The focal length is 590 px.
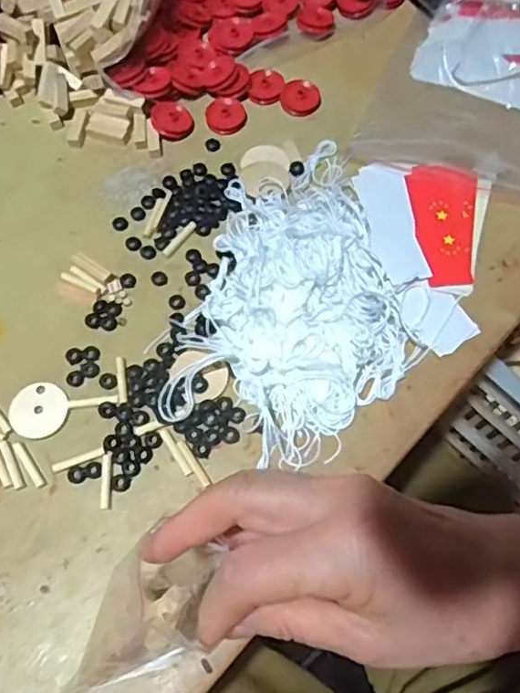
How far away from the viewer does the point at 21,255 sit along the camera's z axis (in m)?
0.395

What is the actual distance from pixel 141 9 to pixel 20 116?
119 millimetres

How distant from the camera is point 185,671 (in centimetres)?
28.9

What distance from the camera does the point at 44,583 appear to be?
31.3 cm

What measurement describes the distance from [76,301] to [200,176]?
12.3 centimetres

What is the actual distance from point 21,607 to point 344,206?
0.988 ft

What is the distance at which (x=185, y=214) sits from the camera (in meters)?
0.401

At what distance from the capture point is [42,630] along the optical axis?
302 mm

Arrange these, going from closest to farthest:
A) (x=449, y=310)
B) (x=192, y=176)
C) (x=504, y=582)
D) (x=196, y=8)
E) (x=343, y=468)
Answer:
(x=504, y=582) → (x=343, y=468) → (x=449, y=310) → (x=192, y=176) → (x=196, y=8)

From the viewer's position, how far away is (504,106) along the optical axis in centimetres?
42.3

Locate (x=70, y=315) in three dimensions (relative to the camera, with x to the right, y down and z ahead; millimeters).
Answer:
(-120, -20, 375)

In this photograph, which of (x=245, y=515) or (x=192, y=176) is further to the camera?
(x=192, y=176)

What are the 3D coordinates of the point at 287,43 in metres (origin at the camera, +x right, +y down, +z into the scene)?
(0.022, -0.235, 0.464)

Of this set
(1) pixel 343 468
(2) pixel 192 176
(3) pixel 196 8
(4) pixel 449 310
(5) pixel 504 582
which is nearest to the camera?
(5) pixel 504 582

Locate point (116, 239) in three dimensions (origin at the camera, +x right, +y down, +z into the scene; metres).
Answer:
(-0.096, -0.071, 0.397)

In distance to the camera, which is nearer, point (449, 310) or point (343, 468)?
point (343, 468)

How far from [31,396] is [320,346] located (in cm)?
17.5

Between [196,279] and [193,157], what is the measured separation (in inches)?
3.89

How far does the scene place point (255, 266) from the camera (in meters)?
0.350

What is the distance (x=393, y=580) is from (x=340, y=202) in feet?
0.844

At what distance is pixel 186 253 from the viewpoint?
390 millimetres

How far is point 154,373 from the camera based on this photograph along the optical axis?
356 millimetres
